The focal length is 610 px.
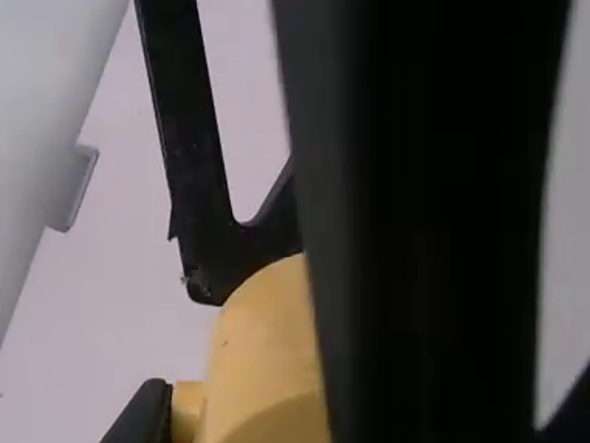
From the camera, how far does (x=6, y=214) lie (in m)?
0.439

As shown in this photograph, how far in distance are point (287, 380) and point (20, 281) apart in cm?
44.8

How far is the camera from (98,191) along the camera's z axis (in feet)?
1.381

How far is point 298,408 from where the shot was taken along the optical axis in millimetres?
67

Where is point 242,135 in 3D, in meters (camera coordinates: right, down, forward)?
(-0.032, -0.052, 0.365)

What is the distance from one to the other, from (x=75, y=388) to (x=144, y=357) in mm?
62

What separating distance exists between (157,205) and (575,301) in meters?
0.245

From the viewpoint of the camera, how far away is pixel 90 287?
40.1 centimetres

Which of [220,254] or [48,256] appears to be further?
[48,256]

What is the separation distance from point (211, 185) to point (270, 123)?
257mm

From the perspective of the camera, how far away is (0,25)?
1.308 ft

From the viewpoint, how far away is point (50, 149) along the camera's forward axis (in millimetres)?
454

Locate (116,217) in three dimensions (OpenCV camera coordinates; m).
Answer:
(-0.122, -0.003, 0.404)

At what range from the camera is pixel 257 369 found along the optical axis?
0.244ft

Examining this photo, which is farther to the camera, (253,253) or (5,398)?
(5,398)

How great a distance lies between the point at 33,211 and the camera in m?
0.456

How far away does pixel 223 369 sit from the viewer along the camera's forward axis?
3.14 inches

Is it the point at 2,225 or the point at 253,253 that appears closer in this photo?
the point at 253,253

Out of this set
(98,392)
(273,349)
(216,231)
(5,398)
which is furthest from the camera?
(5,398)

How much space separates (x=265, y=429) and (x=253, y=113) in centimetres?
31.1

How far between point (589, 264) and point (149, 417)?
0.224 m

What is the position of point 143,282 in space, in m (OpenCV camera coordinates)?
(-0.096, 0.038, 0.377)

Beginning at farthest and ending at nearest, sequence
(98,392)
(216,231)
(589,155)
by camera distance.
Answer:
(98,392) → (589,155) → (216,231)
